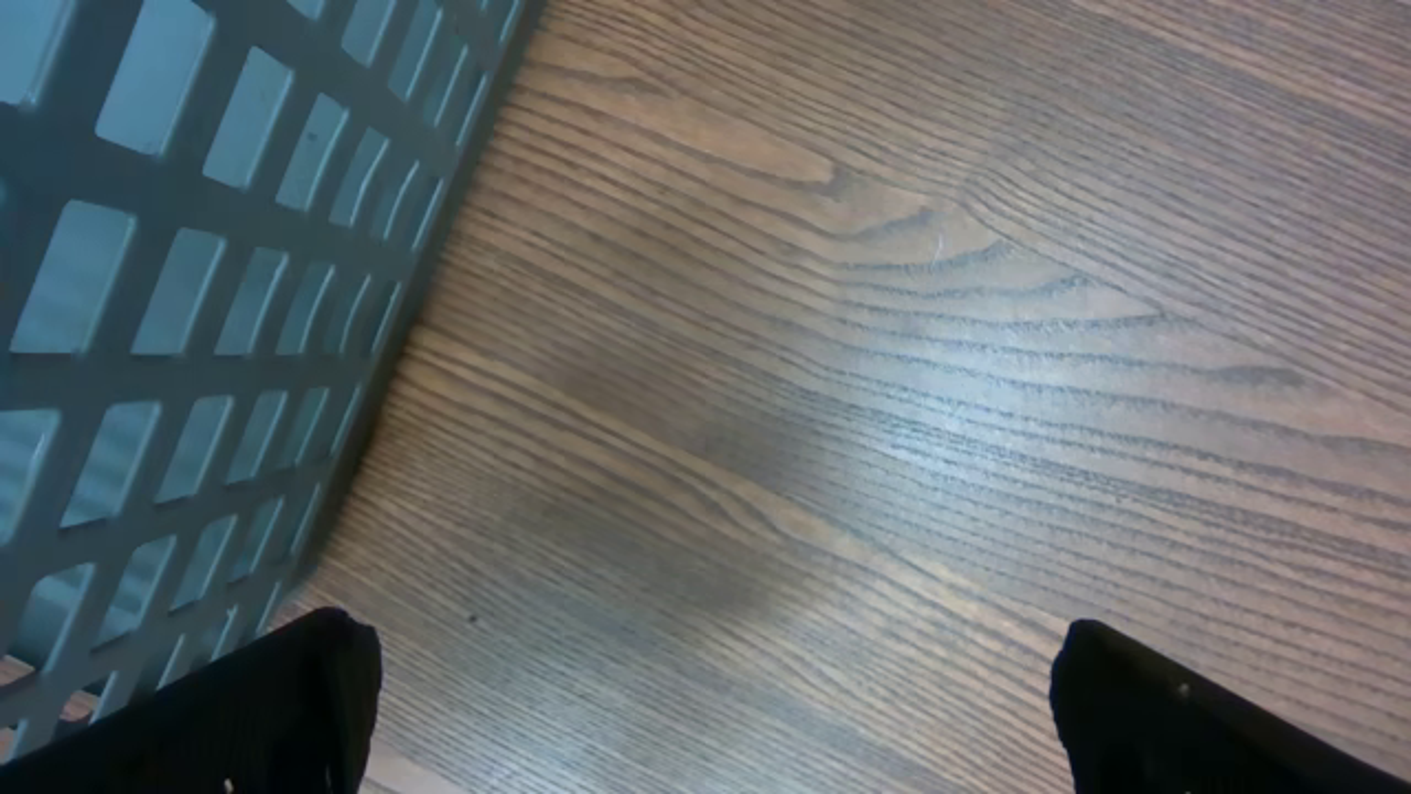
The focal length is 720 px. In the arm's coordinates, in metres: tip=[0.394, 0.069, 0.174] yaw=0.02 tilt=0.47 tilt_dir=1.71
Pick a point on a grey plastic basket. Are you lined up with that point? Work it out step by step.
Grey plastic basket: pixel (243, 135)
Spot straight below the gripper: (731, 490)
Gap right in the image ≈ -0.092 m
Gap up in the image ≈ 0.084 m
Image right, in the arm's axes = (cos(yaw), sin(yaw)) = (cos(0.02), sin(0.02)) = (1.000, 0.020)
Image up, in the arm's axes = (-sin(yaw), cos(yaw)) = (-0.020, 1.000)
Move = gap right × image right + gap up × image up = -0.092 × (1.000, 0.020) + 0.084 × (-0.020, 1.000) = (-0.094, 0.082) m
New position = tip + move = (0.394, 0.069) + (-0.094, 0.082) = (0.300, 0.151) m
Length of the move = √((-0.094)² + 0.082²) = 0.125 m
Lined up (within 0.02 m)? 0.125 ≥ 0.02, so no
